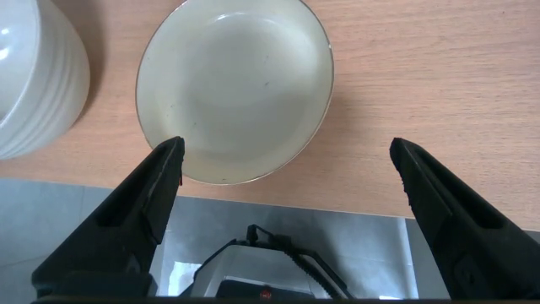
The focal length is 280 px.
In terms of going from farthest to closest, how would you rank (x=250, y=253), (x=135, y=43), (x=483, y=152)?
(x=250, y=253) > (x=135, y=43) > (x=483, y=152)

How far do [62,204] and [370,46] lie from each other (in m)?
0.678

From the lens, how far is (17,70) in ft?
0.854

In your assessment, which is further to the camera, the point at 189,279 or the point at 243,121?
the point at 189,279

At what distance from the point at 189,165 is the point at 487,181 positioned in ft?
0.613

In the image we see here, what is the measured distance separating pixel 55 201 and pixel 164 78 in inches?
21.22

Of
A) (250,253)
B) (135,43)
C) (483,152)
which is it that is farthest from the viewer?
(250,253)

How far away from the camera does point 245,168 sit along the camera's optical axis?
19.2 centimetres

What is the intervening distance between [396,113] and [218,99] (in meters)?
0.125

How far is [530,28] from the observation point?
171mm

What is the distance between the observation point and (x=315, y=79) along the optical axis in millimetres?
193

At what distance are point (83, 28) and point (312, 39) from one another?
0.216 meters

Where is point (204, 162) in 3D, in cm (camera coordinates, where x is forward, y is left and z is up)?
(19.9, 4.5, -0.9)

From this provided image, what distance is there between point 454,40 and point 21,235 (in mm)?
717

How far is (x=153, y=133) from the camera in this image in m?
0.206

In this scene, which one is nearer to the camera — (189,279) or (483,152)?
(483,152)

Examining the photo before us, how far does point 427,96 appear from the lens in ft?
0.580

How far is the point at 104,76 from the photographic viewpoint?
241 millimetres

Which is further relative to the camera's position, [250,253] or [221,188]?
[250,253]

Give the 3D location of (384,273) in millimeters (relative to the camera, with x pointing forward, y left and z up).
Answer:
(814, -347, -367)

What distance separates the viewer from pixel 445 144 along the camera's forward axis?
0.552 feet

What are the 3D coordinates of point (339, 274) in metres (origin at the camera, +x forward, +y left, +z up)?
(0.848, -0.223, -0.384)

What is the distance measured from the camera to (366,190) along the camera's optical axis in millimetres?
173
